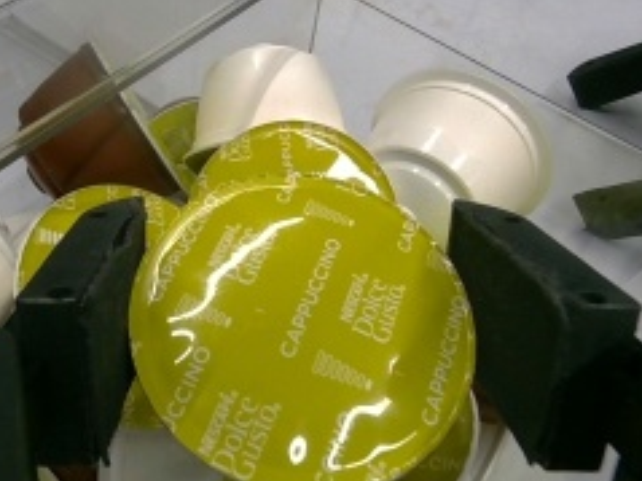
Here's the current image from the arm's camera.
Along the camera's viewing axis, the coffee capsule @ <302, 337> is 8.8 centimetres out.
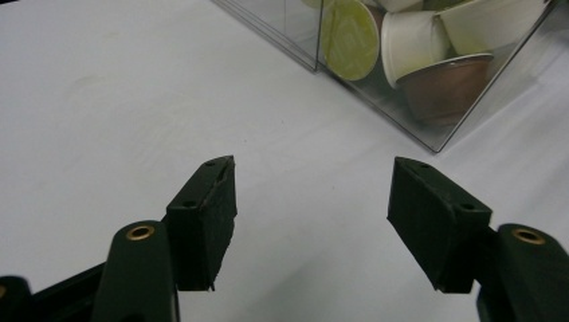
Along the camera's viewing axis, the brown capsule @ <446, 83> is 19.9 centimetres out.
